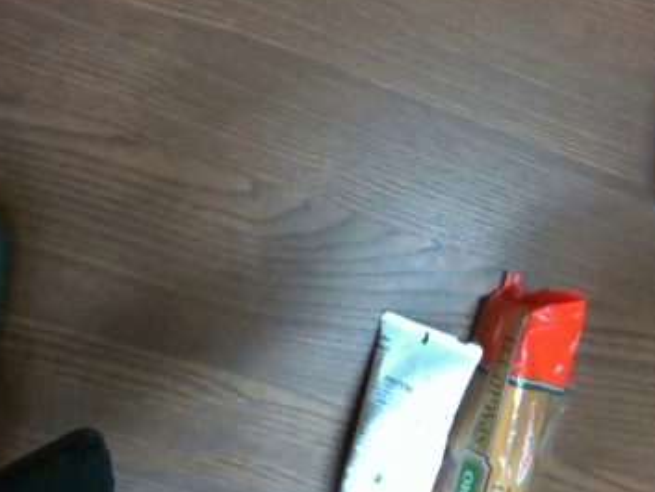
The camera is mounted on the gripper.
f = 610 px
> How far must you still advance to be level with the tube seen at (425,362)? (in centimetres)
23.9 centimetres
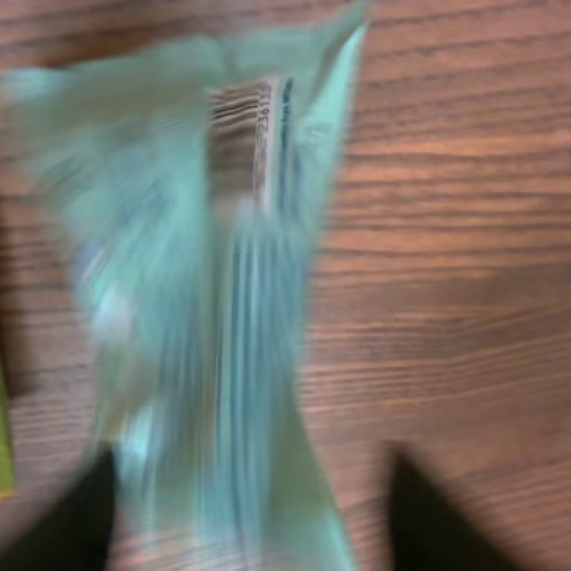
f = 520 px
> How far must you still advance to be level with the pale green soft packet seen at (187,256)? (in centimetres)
9.6 centimetres
